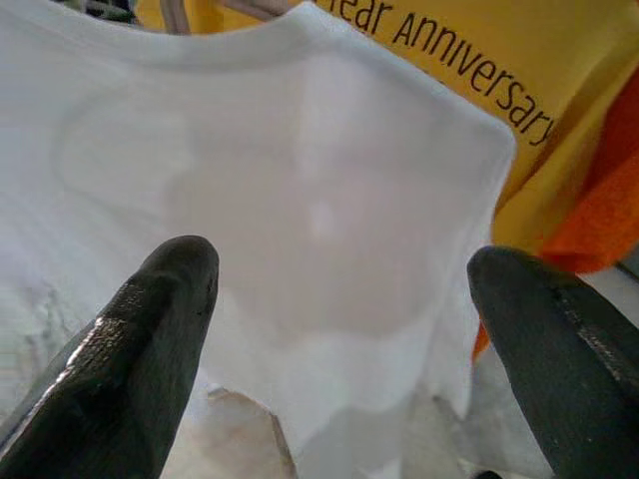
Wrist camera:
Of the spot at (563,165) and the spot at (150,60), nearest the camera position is the spot at (150,60).
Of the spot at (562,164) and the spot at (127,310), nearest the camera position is the spot at (127,310).
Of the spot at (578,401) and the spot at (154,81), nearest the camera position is the spot at (578,401).
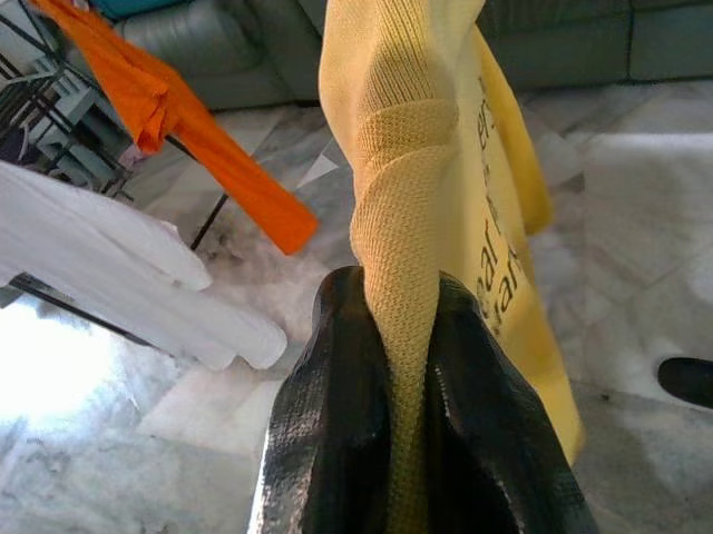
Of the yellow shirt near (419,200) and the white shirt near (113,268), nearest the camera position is the yellow shirt.
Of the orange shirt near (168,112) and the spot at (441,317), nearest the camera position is the spot at (441,317).
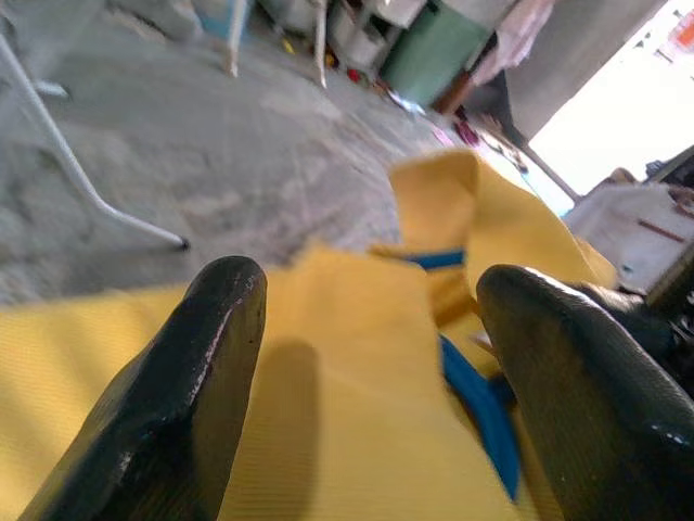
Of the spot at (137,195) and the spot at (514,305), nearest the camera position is the spot at (514,305).
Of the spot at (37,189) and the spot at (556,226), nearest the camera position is the spot at (556,226).
